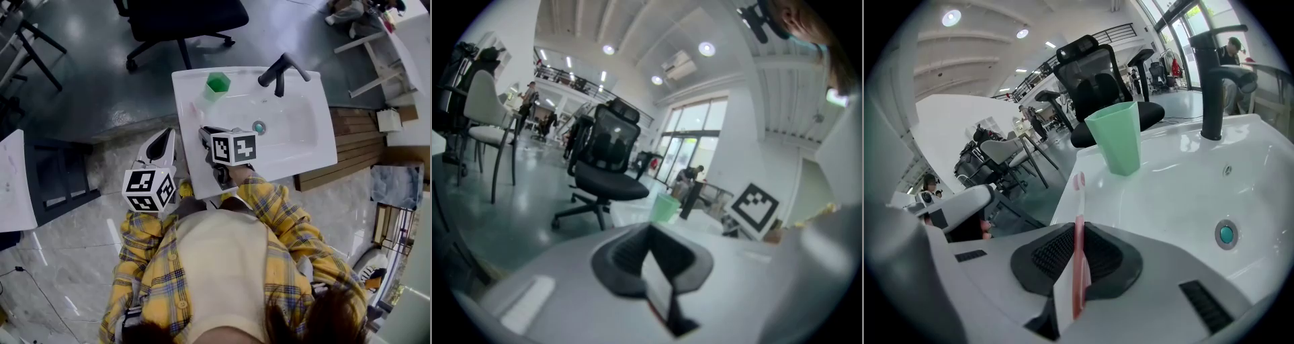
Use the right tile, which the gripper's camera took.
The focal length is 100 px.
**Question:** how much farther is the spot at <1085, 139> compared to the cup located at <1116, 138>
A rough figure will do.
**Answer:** 0.35 m.

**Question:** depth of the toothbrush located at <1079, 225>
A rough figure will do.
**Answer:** Looks like 0.10 m.

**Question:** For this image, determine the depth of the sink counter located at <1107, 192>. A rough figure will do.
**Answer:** That's 0.14 m.

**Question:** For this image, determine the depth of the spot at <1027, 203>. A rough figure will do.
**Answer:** Its depth is about 1.09 m.

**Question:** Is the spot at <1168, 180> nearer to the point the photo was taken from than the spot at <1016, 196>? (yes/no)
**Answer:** yes

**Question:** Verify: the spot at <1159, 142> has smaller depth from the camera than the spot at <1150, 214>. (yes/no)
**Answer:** no

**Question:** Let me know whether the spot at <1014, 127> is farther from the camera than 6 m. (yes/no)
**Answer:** no

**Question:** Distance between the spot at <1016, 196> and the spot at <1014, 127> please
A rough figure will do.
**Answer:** It comes to 2.87 m.

